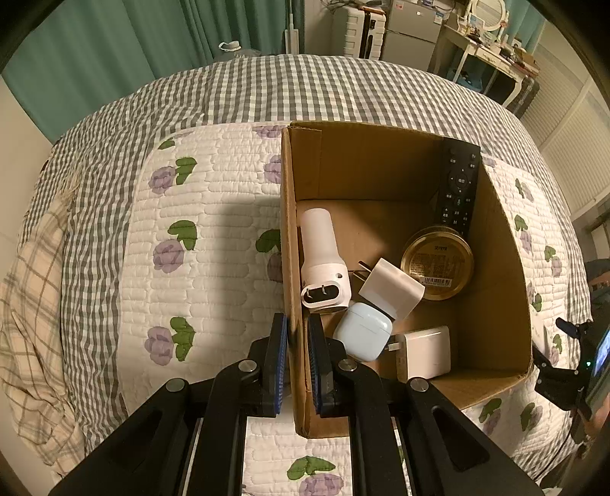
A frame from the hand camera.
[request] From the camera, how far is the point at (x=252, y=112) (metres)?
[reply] 0.300 metres
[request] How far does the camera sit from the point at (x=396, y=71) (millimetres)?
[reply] 340 millimetres
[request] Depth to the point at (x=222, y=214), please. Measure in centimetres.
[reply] 24.3 centimetres
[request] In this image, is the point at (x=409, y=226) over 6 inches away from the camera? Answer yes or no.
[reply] yes
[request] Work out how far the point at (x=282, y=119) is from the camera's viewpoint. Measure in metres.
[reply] 0.290 metres
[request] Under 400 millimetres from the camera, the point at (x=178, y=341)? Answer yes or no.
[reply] yes
